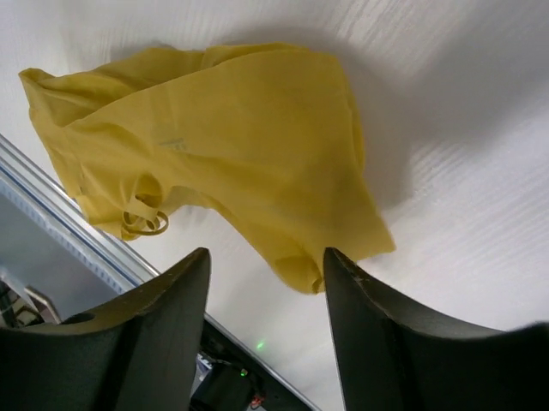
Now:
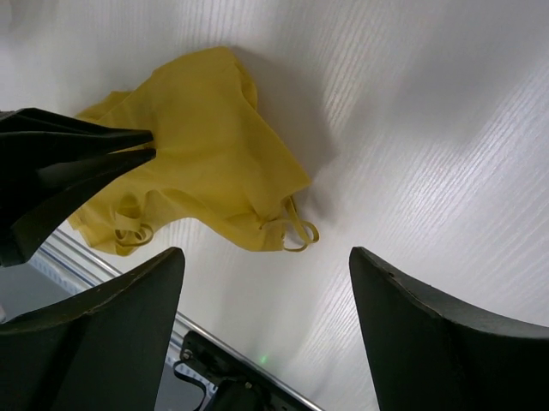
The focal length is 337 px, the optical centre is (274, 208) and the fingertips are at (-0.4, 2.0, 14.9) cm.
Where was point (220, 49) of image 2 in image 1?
[326, 58]
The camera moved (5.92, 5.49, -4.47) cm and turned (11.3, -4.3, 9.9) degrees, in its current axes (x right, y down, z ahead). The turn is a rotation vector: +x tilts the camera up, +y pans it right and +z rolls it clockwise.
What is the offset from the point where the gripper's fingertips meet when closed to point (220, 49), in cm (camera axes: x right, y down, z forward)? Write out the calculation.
Same point in image 1: (326, 58)
Lens distortion: small
Corrected for the turn = (326, 58) rotated by (-11.3, 4.3, -9.9) degrees = (328, 122)
Disparity in x = 328 - 220 = 108 px
Pixels from centre = 328 - 274 = 54 px
Depth = (focal length * move right - pixels from centre * move ahead) / disparity = (337 * 5.92 - 54 * (-4.47)) / 108 = (1995.04 - (-241.38)) / 108 = 2236.42 / 108 = 20.7 cm
Right of the camera = (x - centre x) * depth / focal length = (220 - 274) * 20.7 / 337 = -3.3 cm
Down from the camera = (y - centre y) * depth / focal length = (49 - 208) * 20.7 / 337 = -9.8 cm
From the fingertips = (right, down, depth) - fingertips = (-3.3, -9.8, 20.7) - (-0.4, 2.0, 14.9) = (-2.9, -11.8, 5.8) cm
Between the fingers? no
